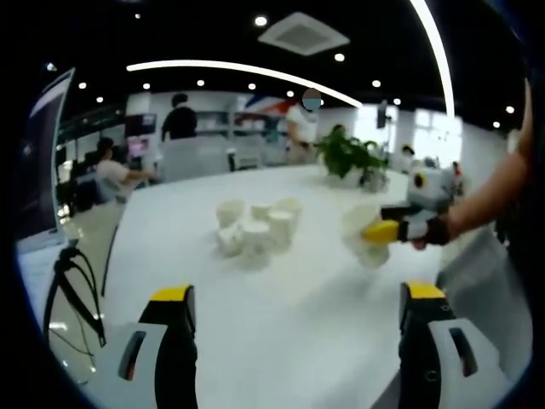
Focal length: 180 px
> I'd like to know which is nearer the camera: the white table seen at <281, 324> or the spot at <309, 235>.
I'd say the white table seen at <281, 324>.
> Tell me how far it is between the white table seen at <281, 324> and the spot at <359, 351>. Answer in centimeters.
Approximately 12.1 cm.
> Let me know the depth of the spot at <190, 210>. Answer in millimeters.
Somewhere near 568 mm.
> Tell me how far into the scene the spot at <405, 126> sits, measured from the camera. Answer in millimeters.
Looks like 4246 mm.
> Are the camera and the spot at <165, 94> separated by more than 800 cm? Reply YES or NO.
NO
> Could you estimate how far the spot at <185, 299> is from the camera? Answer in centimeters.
Somewhere near 8.1 cm.
